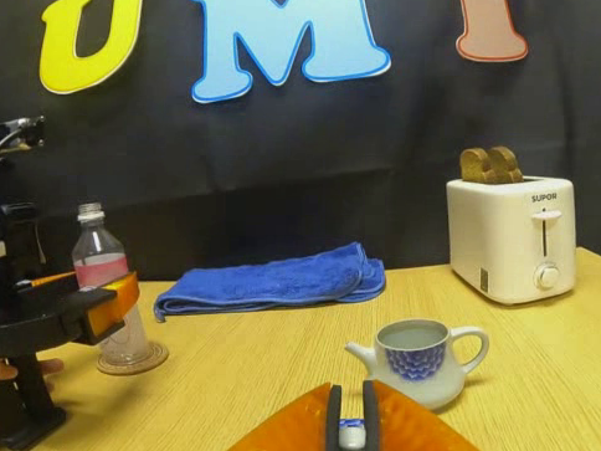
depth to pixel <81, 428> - 0.272 m.
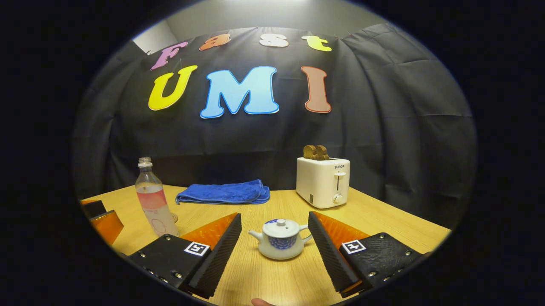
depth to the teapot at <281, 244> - 0.164 m.
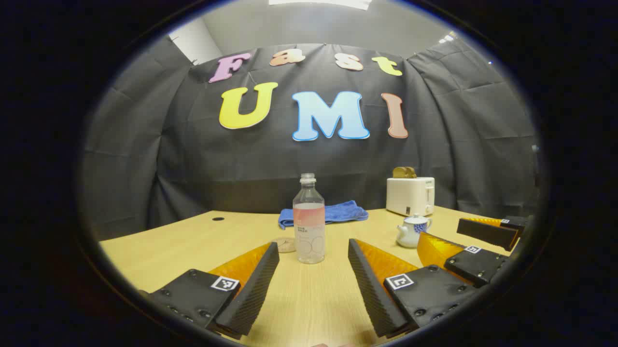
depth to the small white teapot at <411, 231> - 0.284 m.
